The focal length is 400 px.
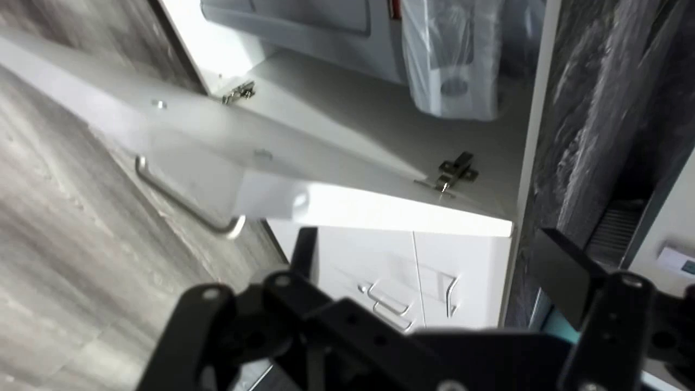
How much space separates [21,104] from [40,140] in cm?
6.7

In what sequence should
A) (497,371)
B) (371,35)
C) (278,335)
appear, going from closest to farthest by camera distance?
(497,371) < (278,335) < (371,35)

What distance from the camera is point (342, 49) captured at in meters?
0.471

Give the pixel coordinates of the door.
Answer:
[358, 206]

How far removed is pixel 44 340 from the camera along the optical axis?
2.657 ft

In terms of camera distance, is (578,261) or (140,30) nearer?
(578,261)

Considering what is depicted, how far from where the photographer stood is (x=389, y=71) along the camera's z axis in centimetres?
44.1

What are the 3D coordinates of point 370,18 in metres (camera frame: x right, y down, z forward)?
(0.020, -0.189, 0.421)

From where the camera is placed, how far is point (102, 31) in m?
0.681

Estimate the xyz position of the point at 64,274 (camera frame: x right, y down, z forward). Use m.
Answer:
(-0.568, 0.154, 0.793)

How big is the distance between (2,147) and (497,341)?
82.7 centimetres

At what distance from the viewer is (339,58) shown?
0.484 m

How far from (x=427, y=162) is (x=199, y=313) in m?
0.427

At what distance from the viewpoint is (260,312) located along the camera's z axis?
0.367 ft

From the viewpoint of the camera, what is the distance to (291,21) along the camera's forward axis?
507mm

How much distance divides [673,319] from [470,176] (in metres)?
0.362

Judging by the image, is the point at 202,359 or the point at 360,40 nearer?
the point at 202,359

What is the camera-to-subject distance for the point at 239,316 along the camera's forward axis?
0.110 meters
